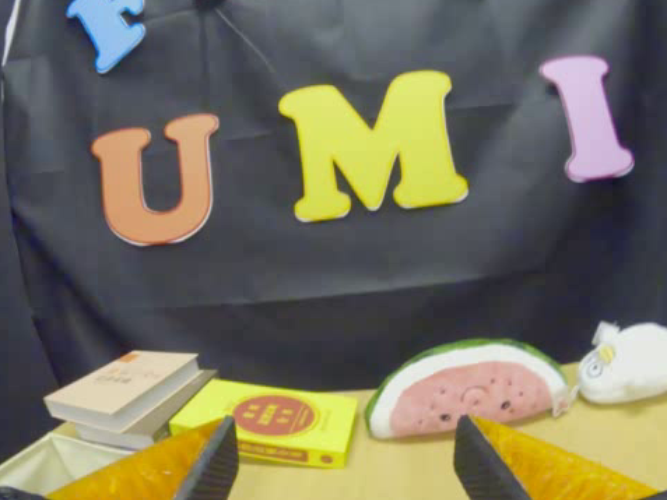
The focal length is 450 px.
**Could you work out the distance between the soft watermelon-slice toy located at (467, 390) and the point at (515, 366)? Round it. Spell it out.**
Eight centimetres.

**How far is the red circle located at (277, 422) to the small white fluffy toy located at (638, 362)? Round it. Spell it out.**
Fifty-five centimetres.

**Can you tell how far the red circle located at (277, 422) is from the camera? Round it. Spell it out.**
Sixty-two centimetres.

**Could you estimate how far the point at (327, 111) is from the camera? Round it. Spell it out.**
Eighty-nine centimetres.

**Let me know whether the soft watermelon-slice toy located at (467, 390) is farther from the camera than 34 centimetres. Yes or no?**
Yes.

**please estimate depth for the small white fluffy toy located at (638, 362)
Round it. Spell it out.**
Fifty-five centimetres.

**What's the camera depth reading for the point at (120, 151)? Round it. Spell it out.**
Ninety-eight centimetres.

**Looking at this photo, what's the depth of the point at (406, 443)? Round it. Spell it out.**
Sixty-one centimetres.

